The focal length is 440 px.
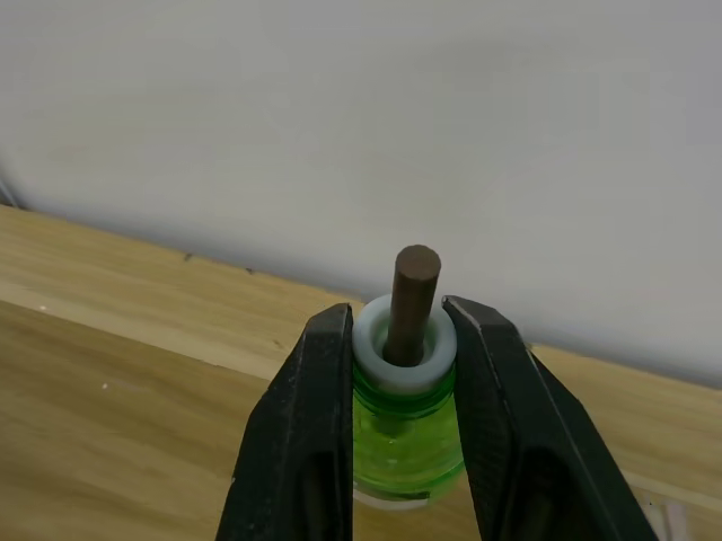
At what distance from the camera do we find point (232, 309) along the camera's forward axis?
0.682ft

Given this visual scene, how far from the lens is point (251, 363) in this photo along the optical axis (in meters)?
0.19

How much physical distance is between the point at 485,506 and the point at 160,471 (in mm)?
133

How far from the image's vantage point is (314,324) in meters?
0.08

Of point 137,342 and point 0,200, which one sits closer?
point 137,342

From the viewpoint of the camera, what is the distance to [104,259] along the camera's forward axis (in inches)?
8.79

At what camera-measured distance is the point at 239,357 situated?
0.19 m

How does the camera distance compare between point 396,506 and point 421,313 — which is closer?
point 421,313

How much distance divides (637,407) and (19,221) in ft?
1.06

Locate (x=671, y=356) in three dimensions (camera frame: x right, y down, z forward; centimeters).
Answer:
(14.1, 3.9, 19.6)

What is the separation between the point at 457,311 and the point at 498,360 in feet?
0.06

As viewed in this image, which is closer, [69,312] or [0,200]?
[69,312]

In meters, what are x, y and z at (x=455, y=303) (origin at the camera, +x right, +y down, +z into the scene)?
(0.020, 0.007, 0.091)

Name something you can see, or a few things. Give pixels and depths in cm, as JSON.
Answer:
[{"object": "green liquid bottle", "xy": [404, 419], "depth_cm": 8.7}]

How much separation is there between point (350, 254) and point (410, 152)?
64mm

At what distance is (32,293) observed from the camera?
0.682 feet

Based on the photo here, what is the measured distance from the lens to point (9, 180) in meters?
0.25

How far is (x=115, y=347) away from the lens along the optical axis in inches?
7.54
